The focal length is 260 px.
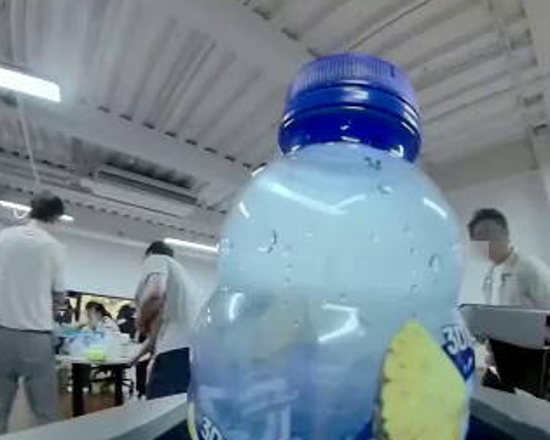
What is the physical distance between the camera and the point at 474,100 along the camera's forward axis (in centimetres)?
184.5

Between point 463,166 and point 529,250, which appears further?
point 463,166

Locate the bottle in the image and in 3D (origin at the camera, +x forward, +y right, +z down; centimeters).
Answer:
(327, 385), at (4.1, 0.9, 2.9)

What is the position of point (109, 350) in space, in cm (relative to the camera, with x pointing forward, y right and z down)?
(162.3, -120.4, 86.8)

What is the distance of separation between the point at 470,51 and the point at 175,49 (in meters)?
2.168

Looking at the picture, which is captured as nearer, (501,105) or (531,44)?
(531,44)

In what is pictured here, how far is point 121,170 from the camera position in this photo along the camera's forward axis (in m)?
3.210

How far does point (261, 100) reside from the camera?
231.2cm

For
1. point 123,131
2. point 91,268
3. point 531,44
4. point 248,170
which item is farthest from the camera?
point 91,268

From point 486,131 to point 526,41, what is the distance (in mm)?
1097

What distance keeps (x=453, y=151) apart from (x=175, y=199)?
3.523 metres

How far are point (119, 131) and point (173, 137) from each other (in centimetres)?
56.4

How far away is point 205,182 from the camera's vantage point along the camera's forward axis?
3812 millimetres

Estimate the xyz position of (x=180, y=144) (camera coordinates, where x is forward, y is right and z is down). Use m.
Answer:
(2.894, -1.043, -0.840)

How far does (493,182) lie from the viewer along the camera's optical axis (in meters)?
2.284

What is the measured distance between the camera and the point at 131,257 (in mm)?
4715

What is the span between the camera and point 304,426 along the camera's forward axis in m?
0.039

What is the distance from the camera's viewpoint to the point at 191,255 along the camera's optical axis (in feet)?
17.175
